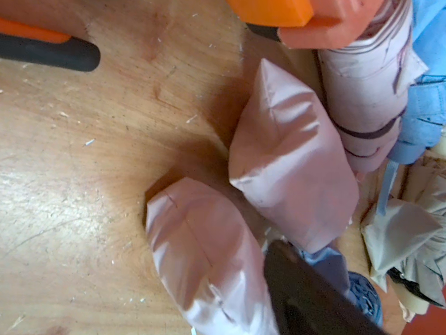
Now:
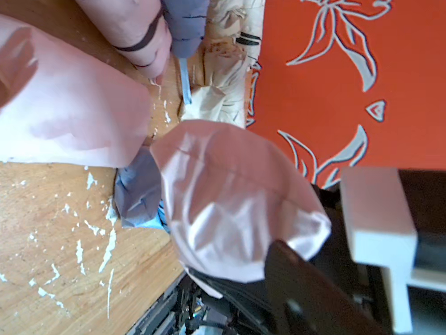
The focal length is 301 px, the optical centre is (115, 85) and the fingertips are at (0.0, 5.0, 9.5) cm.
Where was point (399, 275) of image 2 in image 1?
out of view
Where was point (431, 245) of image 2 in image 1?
out of view
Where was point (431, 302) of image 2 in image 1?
out of view
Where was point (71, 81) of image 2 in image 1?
[323, 152]
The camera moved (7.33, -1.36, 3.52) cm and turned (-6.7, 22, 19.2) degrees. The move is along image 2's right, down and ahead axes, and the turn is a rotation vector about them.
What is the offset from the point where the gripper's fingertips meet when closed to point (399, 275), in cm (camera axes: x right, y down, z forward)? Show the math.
Match in image 1: out of view, so can't triangulate
Depth by eye ~ 13.2 cm
Right of the camera ~ 12.5 cm
Down from the camera ~ 7.8 cm
From the fingertips = (right, down, depth) - fingertips = (12.5, 7.8, 13.2) - (0.0, 5.0, 9.5) = (12.5, 2.8, 3.7) cm
Between the fingers? no
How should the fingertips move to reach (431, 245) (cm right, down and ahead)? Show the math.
Match in image 1: out of view, so can't triangulate
Depth by eye ~ 11.8 cm
Right of the camera ~ 12.4 cm
Down from the camera ~ 5.9 cm
From the fingertips = (right, down, depth) - fingertips = (12.4, 5.9, 11.8) - (0.0, 5.0, 9.5) = (12.4, 0.9, 2.3) cm
Between the fingers? no
